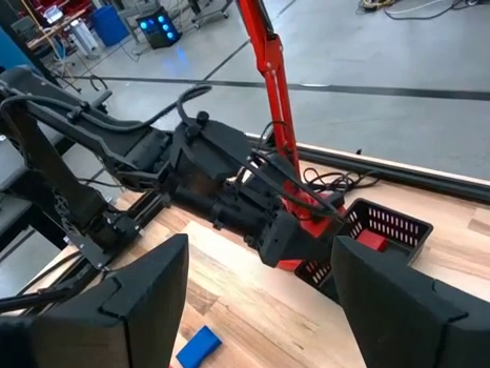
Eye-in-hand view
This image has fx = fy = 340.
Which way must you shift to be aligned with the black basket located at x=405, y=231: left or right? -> Right.
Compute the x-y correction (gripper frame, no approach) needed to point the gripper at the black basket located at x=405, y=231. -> Right 232 mm / down 163 mm.
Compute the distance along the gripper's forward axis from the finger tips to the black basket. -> About 326 mm.
